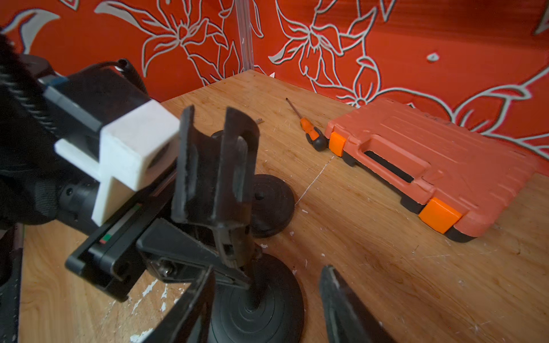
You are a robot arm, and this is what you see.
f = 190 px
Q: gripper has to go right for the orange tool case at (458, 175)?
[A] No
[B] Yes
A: B
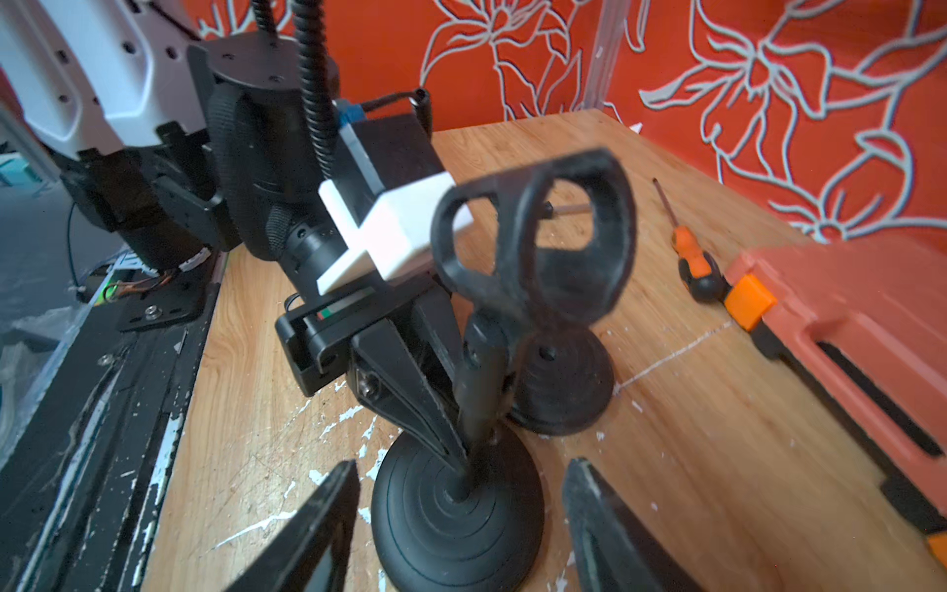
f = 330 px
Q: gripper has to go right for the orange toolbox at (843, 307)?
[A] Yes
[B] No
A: A
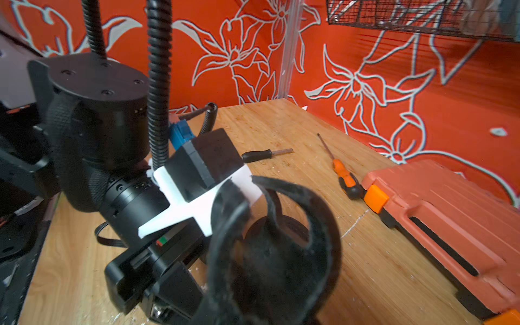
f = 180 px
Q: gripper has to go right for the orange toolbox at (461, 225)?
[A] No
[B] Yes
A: B
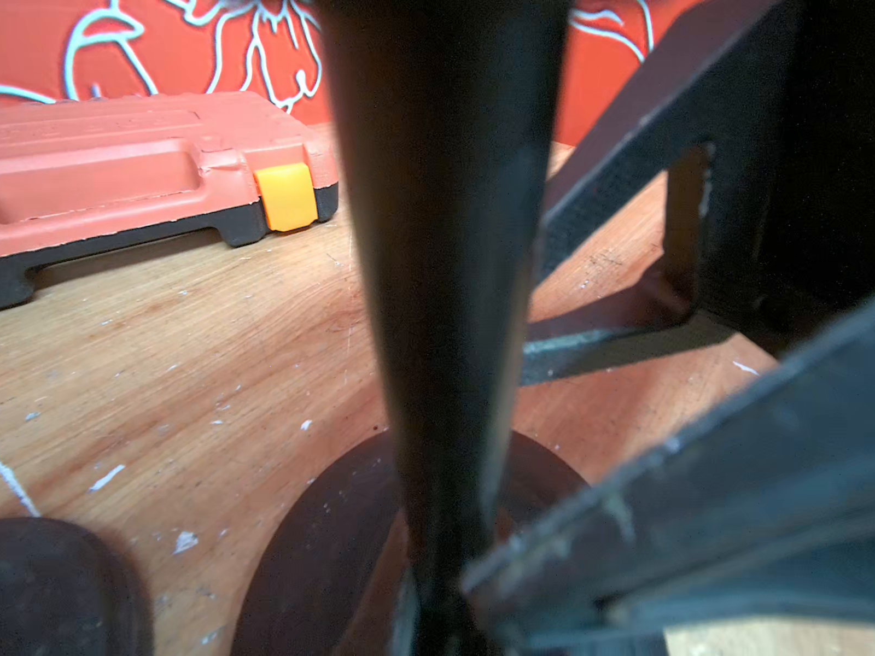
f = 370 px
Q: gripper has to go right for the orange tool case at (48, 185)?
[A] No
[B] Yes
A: A
